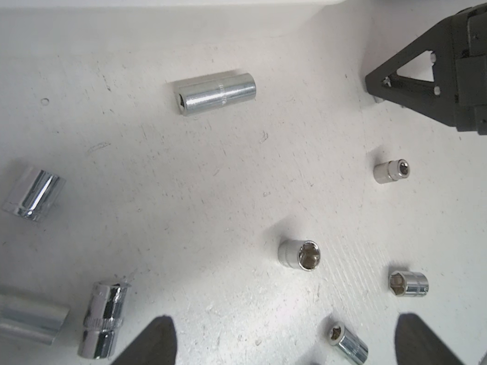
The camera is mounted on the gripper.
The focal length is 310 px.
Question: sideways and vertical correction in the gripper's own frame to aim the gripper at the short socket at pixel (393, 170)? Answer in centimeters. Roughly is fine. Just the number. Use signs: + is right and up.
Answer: [10, -4]

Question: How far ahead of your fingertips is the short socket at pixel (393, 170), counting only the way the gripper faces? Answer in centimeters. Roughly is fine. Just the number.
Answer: 14

